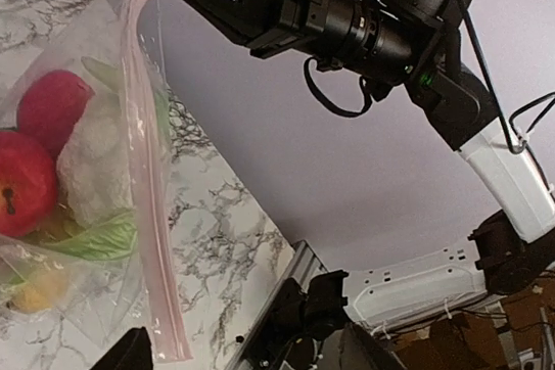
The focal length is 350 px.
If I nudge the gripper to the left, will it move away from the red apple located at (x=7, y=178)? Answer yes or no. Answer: No.
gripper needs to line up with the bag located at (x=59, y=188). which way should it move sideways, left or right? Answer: Left.
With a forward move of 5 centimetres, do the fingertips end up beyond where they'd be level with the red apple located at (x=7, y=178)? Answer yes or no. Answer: No.
